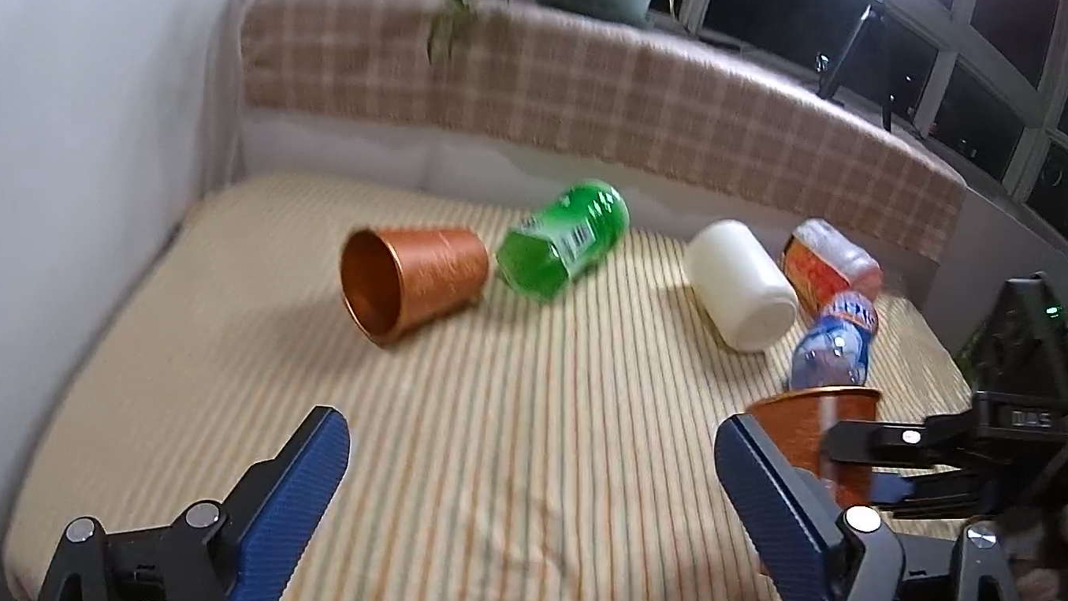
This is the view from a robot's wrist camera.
Which is it in the photo: is the checked cloth located at (565, 92) to the left or to the right of the orange bottle located at (833, 266)?

Left

From the camera's view, does the green bottle located at (565, 250) sit to the right or to the left of the white jar?

Left

Toward the blue-labelled bottle located at (837, 341), how far does the checked cloth located at (565, 92) need to go in each camera direction: left/right, up/down, forward/back?

19.1cm right, then 22.6cm down, then 13.8cm back

On screen, relative to the green bottle located at (565, 250), is the checked cloth located at (565, 92) up or down?

Up

